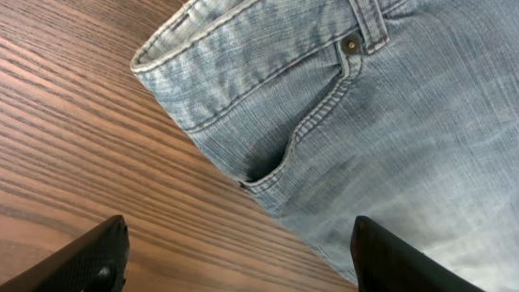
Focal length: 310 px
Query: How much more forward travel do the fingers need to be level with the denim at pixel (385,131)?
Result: 9.3 centimeters
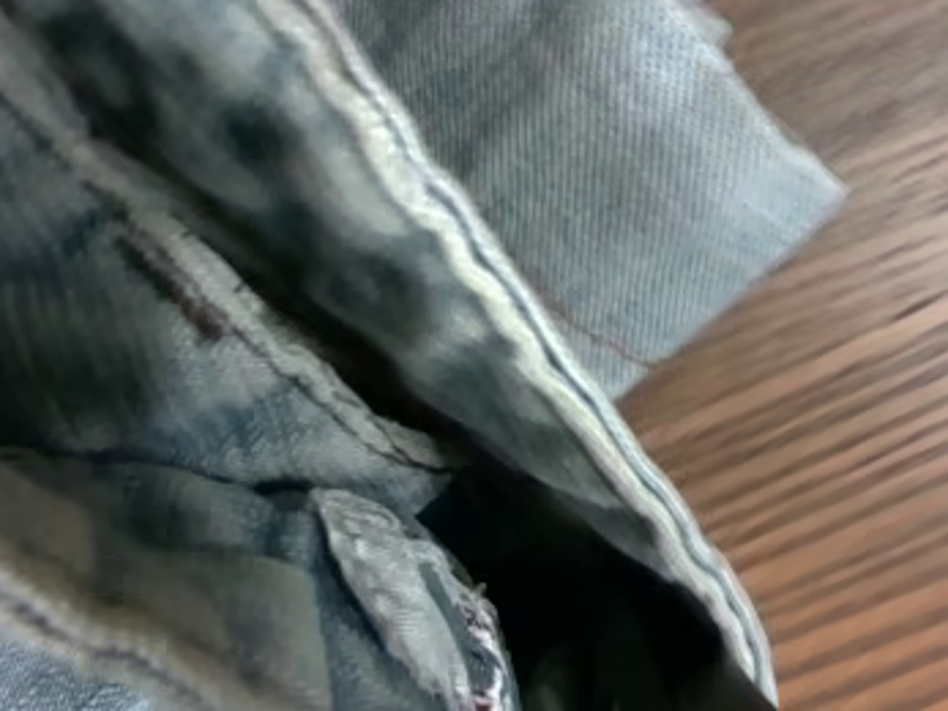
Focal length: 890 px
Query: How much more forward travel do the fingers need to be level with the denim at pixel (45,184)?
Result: 2.5 centimeters
